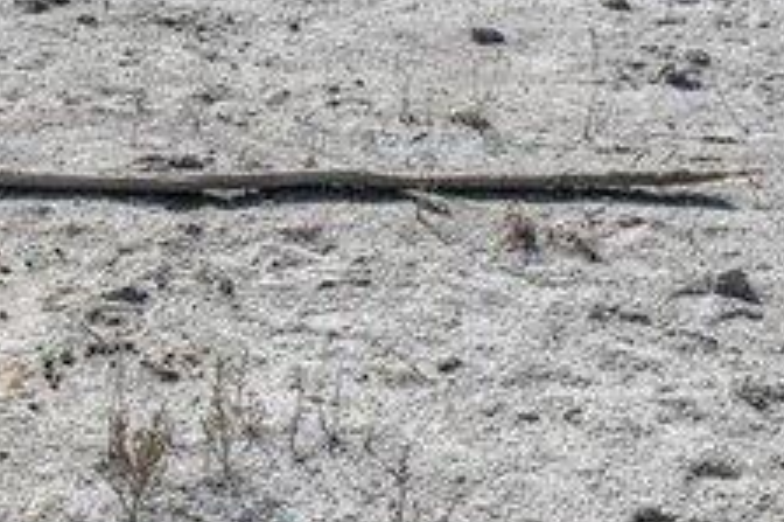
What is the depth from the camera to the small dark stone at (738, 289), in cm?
475.0
